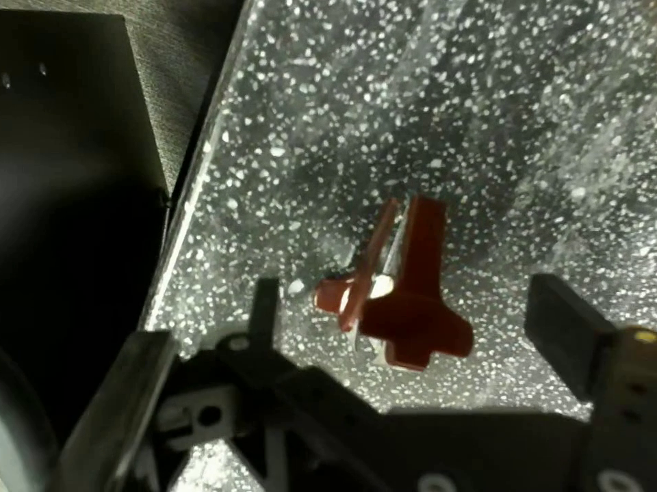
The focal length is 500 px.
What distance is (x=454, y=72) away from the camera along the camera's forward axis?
0.182 m

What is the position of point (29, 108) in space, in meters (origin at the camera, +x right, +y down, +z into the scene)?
(-0.208, -0.096, 0.346)

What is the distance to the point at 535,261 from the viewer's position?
22.4 cm

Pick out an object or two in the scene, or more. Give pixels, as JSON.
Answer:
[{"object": "staple remover", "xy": [417, 293]}]

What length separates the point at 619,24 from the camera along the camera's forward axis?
193 millimetres

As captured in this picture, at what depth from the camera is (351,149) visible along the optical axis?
180 millimetres

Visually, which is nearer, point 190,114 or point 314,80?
point 314,80

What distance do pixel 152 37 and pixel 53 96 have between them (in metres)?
0.572

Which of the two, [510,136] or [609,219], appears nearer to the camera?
[510,136]

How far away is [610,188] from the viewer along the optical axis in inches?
8.64

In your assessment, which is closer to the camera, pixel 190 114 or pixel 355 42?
pixel 355 42

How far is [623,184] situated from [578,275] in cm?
4.4

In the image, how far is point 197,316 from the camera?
7.29 inches

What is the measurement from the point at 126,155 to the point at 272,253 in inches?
21.36

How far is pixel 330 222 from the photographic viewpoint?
0.187 meters

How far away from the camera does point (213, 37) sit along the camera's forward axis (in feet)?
3.045

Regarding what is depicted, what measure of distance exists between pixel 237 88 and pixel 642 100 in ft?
0.535

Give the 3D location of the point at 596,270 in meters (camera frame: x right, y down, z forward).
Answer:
(0.123, 0.011, 0.234)
